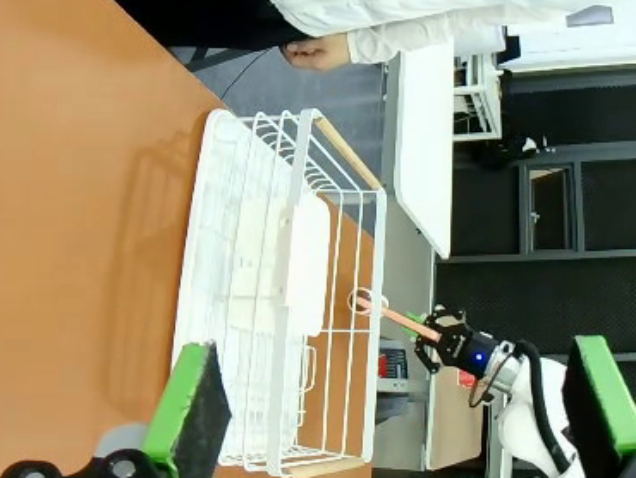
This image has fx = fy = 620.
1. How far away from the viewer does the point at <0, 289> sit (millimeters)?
459 mm
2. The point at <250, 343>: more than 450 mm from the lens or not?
yes
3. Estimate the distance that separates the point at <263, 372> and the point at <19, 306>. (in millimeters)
429 mm
